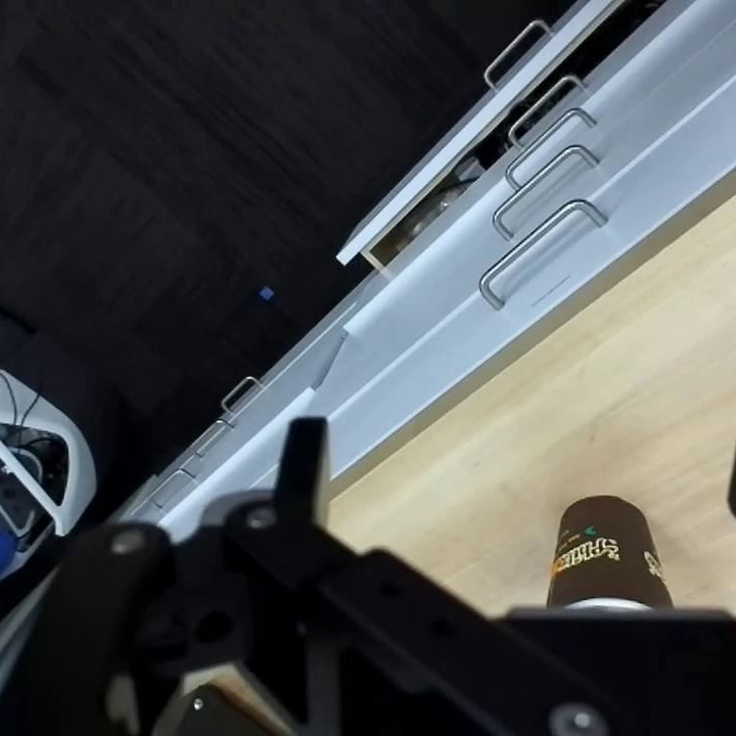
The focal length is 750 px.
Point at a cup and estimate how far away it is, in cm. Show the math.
Pixel: (609, 552)
Endpoints: (554, 550), (656, 550)
Span in pixels = 656 - 554 = 102 px
Real span ≈ 6.4 cm
Distance from the camera = focal length * real span / span in pixels = 750 * 6.4 / 102 = 47.1 cm
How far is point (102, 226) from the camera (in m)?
1.482
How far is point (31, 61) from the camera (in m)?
1.332
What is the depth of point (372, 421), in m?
0.632
